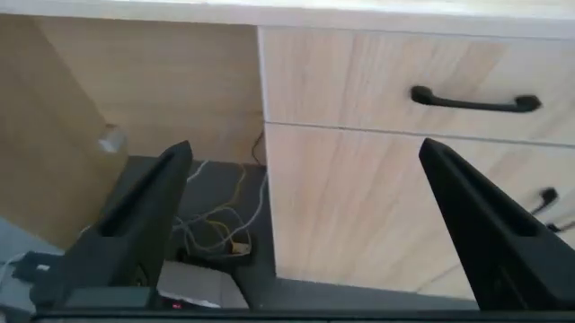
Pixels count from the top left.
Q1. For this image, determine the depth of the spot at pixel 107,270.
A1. ~64 millimeters

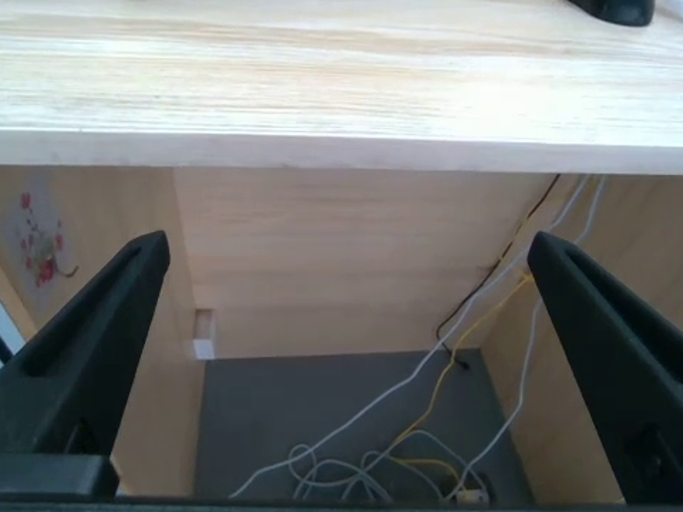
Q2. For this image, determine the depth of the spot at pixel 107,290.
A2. ~101 millimeters

